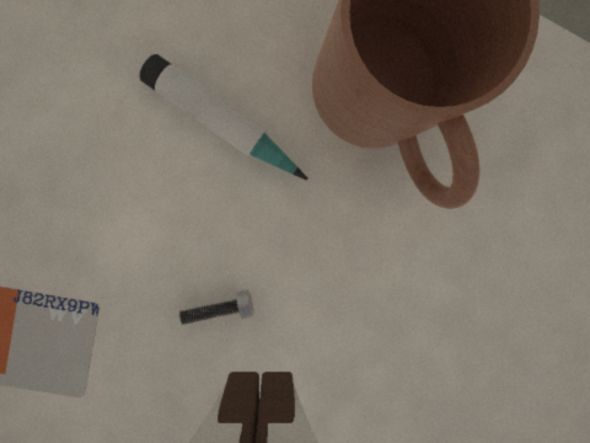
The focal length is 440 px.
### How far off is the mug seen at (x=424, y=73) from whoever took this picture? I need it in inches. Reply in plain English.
Seen from the camera, the mug seen at (x=424, y=73) lies at a depth of 9.5 inches.

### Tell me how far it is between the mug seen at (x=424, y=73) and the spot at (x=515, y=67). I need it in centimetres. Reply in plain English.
A string stretched from the mug seen at (x=424, y=73) to the spot at (x=515, y=67) would measure 9.2 centimetres.

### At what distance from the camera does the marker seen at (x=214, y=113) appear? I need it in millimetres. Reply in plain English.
The estimated depth of the marker seen at (x=214, y=113) from the camera is 223 millimetres.

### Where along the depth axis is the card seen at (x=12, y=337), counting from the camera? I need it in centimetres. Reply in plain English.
Along the camera's viewing axis, the card seen at (x=12, y=337) is 23.7 centimetres out.

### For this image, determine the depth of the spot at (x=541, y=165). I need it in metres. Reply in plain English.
The spot at (x=541, y=165) is at a depth of 0.253 metres.

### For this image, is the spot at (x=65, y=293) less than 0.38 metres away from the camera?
yes

